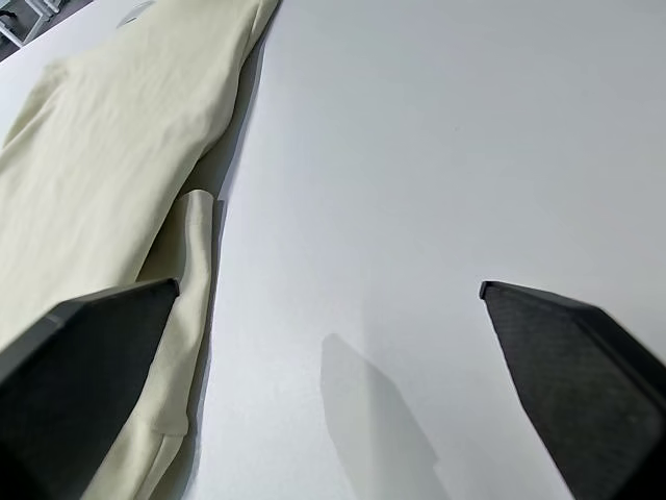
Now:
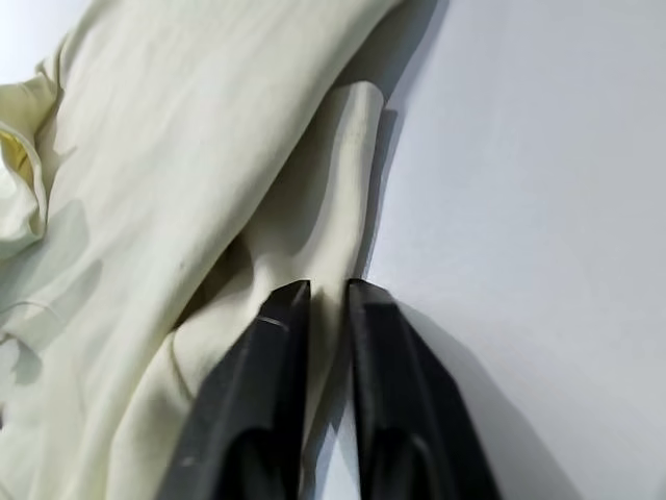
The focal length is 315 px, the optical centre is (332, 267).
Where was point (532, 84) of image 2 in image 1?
[288, 174]
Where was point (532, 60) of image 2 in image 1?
[287, 161]
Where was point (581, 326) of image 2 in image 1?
[315, 289]
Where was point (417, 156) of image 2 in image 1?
[238, 223]
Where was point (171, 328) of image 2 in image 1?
hidden
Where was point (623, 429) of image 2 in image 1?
[335, 331]
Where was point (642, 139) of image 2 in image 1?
[333, 192]
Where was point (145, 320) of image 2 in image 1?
hidden
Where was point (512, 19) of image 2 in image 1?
[277, 140]
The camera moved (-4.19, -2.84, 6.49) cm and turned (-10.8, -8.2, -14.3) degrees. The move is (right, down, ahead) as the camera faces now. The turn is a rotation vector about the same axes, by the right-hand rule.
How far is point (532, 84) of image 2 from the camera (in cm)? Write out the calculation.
Same point in image 1: (288, 174)
Lens distortion: small
Without the rotation = (288, 174) rotated by (10.8, 8.2, 14.3) degrees = (365, 103)
Disparity in x = 365 − 532 = -167 px
Pixels from centre = 365 − 332 = 33 px
Depth = (focal length × move right − pixels from centre × move ahead) / disparity = (315 × (-4.19) − 33 × 6.49) / (-167) = (-1319.85 − 214.17) / (-167) = -1534.02 / (-167) = 9.2 cm
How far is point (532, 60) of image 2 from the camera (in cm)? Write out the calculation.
Same point in image 1: (287, 161)
Lens distortion: small
Without the rotation = (287, 161) rotated by (10.8, 8.2, 14.3) degrees = (368, 88)
Disparity in x = 368 − 532 = -164 px
Pixels from centre = 368 − 332 = 36 px
Depth = (focal length × move right − pixels from centre × move ahead) / disparity = (315 × (-4.19) − 36 × 6.49) / (-164) = (-1319.85 − 233.64) / (-164) = -1553.49 / (-164) = 9.5 cm
